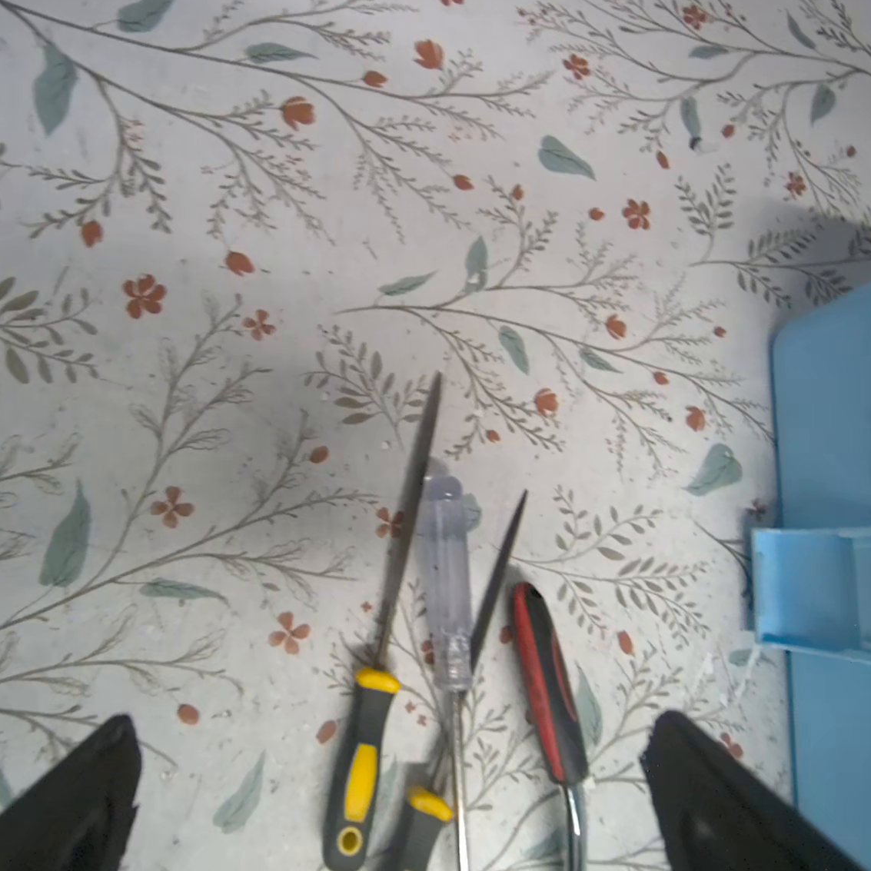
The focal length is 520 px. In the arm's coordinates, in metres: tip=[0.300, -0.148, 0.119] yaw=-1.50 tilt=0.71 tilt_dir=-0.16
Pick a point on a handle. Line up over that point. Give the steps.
Handle: pixel (354, 781)
Going straight down, the gripper lands at: (333, 656)
Offset right in the picture ≈ 0.006 m
Offset up in the picture ≈ -0.037 m
Picture right, in the arm's axes = (cos(yaw), sin(yaw)) = (cos(-1.50), sin(-1.50)) = (0.071, -0.997)
Picture up, in the arm's axes = (-sin(yaw), cos(yaw)) = (0.997, 0.071)
Move = offset right × picture right + offset up × picture up = 0.006 × (0.071, -0.997) + (-0.037) × (0.997, 0.071) = (-0.036, -0.009) m
Target = tip + move = (0.300, -0.148) + (-0.036, -0.009) = (0.264, -0.157) m
Length of the move = √((-0.036)² + (-0.009)²) = 0.037 m
Lined up to begin with (within 0.02 m)? 0.037 ≥ 0.02, so no
